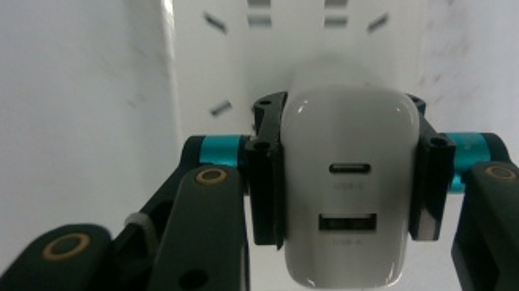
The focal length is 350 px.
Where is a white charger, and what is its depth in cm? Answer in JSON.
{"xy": [352, 120], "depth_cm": 8.2}
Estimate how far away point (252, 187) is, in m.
0.083
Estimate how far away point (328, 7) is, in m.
0.114
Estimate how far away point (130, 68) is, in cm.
14.2
